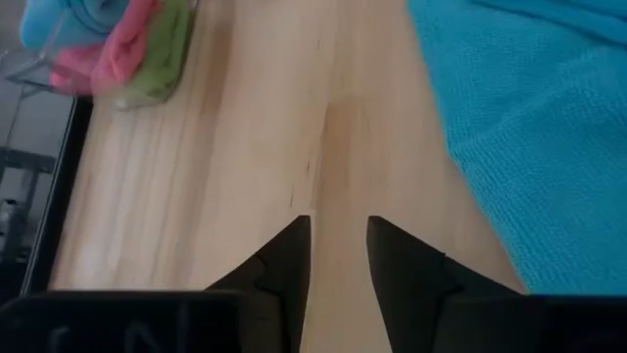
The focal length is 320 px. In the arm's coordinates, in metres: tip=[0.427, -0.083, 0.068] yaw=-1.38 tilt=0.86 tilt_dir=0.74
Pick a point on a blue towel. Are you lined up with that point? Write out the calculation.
Blue towel: pixel (509, 128)
Going straight down, the gripper lands at: (407, 255)
Offset right in the image: about 0.057 m
Offset up in the image: about 0.049 m
Image right, in the arm's axes = (cos(yaw), sin(yaw)) = (cos(-1.38), sin(-1.38)) = (0.190, -0.982)
Image up, in the arm's axes = (-sin(yaw), cos(yaw)) = (0.982, 0.190)
Move = offset right * image right + offset up * image up = 0.057 * (0.190, -0.982) + 0.049 * (0.982, 0.190) = (0.059, -0.047) m
Target = tip + move = (0.427, -0.083) + (0.059, -0.047) = (0.486, -0.130) m
Distance to move = sqrt(0.059^2 + (-0.047)^2) = 0.075 m
Lined up (within 0.02 m)? 0.075 >= 0.02, so no
